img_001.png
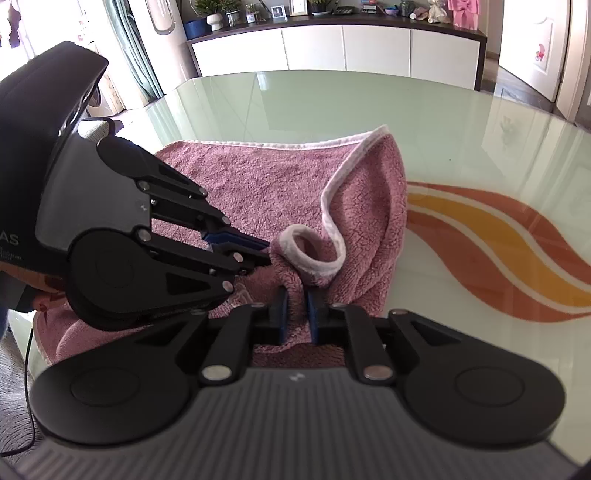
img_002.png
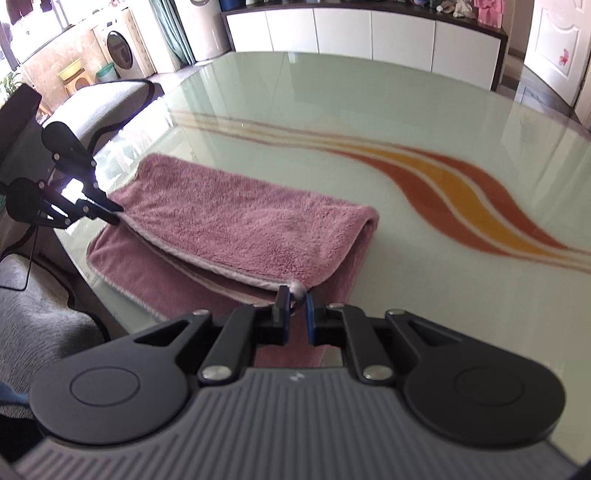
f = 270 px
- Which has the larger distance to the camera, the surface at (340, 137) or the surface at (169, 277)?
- The surface at (340, 137).
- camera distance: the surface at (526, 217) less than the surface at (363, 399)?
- No.
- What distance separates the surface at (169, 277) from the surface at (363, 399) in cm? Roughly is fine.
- Around 27 cm.
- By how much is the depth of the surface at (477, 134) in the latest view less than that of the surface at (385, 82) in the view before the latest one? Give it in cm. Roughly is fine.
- 7 cm.
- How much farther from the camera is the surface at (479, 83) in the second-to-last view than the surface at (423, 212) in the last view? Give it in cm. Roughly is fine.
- 83 cm.
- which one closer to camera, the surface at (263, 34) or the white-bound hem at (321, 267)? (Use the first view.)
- The white-bound hem at (321, 267).
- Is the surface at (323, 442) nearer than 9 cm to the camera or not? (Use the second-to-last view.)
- Yes.
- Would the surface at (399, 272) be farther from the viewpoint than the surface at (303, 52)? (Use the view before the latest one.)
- No.
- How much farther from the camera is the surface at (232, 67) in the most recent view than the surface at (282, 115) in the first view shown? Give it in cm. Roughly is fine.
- 22 cm.
